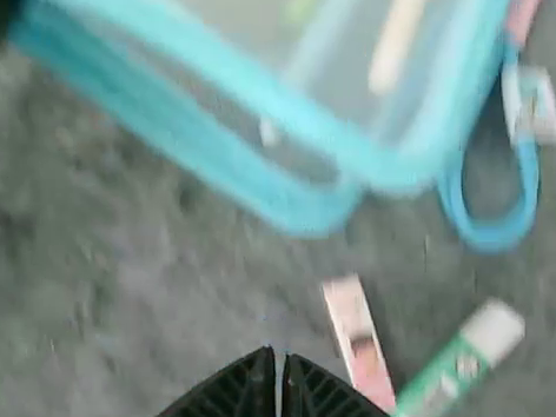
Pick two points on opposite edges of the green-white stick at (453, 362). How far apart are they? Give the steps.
Actual size ≈ 2.0 cm
Opposite edges: (441, 350), (475, 384)
Apparent size = √((475 − 441)² + (384 − 350)²) = 48 px
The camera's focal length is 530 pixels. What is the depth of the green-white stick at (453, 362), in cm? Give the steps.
Distance = focal length × actual size / apparent size = 530 × 2.0 / 48 = 22.1 cm
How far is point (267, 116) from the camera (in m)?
0.12
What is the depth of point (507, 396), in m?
0.24
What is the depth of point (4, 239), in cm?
20.8
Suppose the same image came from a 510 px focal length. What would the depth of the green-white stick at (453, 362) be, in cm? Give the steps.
Distance = focal length × actual size / apparent size = 510 × 2.0 / 48 = 21.2 cm
